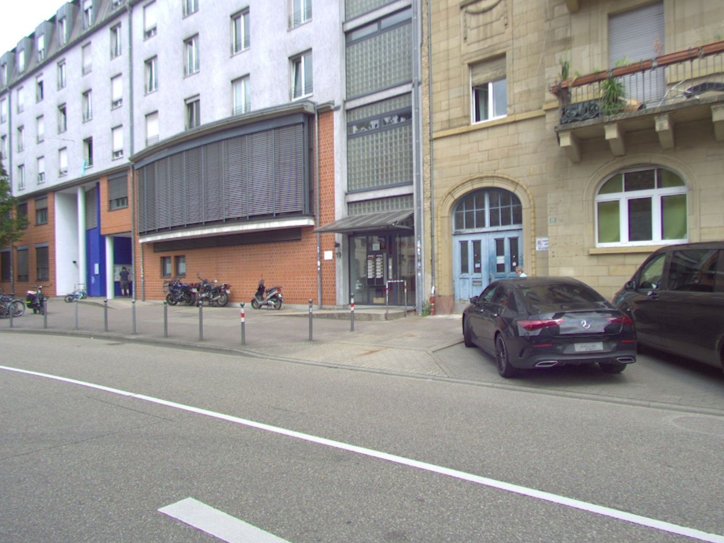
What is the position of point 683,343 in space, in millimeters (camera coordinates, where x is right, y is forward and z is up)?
(4623, 7267, -1002)

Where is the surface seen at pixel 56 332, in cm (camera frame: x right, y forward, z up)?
(-932, 1571, -181)

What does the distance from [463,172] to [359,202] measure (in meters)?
4.48

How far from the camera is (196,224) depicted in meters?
22.1

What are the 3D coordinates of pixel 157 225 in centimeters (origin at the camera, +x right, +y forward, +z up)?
(-967, 2429, 210)

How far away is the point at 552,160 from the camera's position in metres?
13.0

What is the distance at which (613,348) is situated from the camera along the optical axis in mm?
6642

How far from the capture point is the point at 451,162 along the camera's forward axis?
50.2 ft

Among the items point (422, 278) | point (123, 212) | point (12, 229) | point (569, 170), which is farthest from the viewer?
point (12, 229)

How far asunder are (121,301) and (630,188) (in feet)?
75.6

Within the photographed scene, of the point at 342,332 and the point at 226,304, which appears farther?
the point at 226,304

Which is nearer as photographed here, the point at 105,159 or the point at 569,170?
the point at 569,170

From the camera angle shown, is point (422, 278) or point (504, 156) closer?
point (504, 156)

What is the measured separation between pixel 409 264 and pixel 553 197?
6.88 meters

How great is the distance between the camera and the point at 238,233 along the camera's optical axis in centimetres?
2188

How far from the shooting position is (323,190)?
18.7 metres

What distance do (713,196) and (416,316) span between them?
306 inches

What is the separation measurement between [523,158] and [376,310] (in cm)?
579

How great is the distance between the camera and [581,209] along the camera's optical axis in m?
12.6

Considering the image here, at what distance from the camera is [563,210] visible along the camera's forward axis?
12.9 meters

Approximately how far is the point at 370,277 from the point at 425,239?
2.59m

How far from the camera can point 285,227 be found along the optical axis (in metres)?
19.9

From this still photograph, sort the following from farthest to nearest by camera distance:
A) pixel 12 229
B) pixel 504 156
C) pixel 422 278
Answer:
pixel 12 229, pixel 422 278, pixel 504 156
